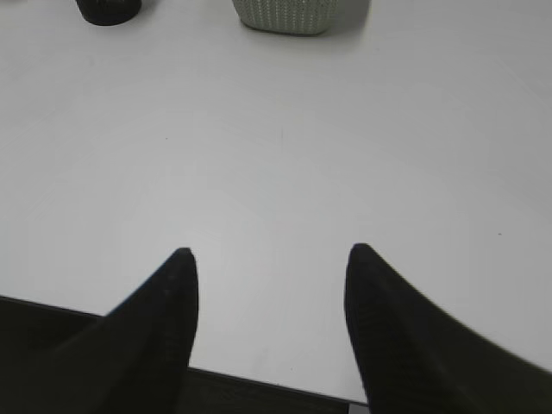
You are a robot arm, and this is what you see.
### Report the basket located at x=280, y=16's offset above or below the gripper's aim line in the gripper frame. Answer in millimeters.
Shift 53 millimeters up.

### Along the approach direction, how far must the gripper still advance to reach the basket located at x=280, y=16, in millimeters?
Looks like 430 millimeters.

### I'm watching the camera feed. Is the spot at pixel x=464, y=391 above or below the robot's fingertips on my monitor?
In the photo, the spot at pixel x=464, y=391 is below the robot's fingertips.

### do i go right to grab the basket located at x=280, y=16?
yep

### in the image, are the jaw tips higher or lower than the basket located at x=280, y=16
The jaw tips are lower in the image.

